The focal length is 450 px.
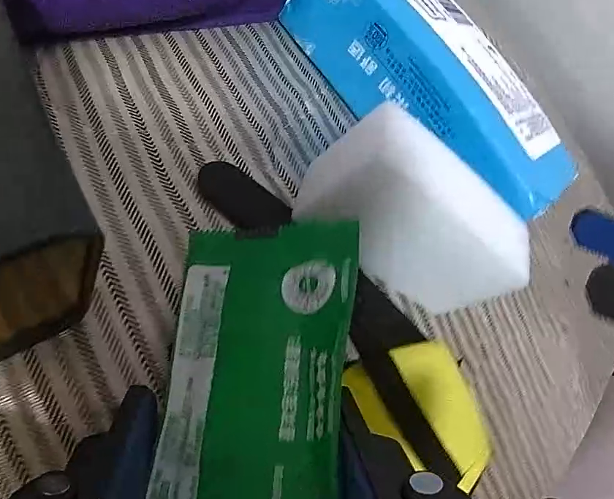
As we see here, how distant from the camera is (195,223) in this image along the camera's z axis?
0.488 ft

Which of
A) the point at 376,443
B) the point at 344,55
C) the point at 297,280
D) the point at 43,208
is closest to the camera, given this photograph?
the point at 43,208

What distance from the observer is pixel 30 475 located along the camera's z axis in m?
0.09

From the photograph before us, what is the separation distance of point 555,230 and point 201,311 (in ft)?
0.92

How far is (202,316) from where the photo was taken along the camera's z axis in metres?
0.12

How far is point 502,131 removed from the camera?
0.17 metres

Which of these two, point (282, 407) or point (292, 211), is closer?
point (282, 407)

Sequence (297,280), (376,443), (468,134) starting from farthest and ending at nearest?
(468,134)
(297,280)
(376,443)

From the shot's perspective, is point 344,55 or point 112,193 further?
point 344,55

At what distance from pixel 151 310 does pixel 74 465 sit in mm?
60

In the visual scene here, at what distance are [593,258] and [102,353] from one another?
0.37 m

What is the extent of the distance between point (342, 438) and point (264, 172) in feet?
0.36

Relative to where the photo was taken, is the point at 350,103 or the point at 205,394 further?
the point at 350,103

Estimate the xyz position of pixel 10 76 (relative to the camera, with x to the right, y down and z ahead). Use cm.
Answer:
(-5.7, -3.6, 7.0)

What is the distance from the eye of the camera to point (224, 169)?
0.535ft

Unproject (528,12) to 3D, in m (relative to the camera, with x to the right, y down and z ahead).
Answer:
(0.333, -0.345, 0.531)

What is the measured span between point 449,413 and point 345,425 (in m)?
0.06

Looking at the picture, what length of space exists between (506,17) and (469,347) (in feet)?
1.90

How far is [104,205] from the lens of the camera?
135 millimetres

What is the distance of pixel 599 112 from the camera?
523mm

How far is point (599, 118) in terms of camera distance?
20.70 inches

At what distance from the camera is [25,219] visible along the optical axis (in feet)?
0.20

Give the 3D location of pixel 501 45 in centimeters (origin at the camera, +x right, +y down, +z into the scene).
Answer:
(22.0, -22.5, 42.8)
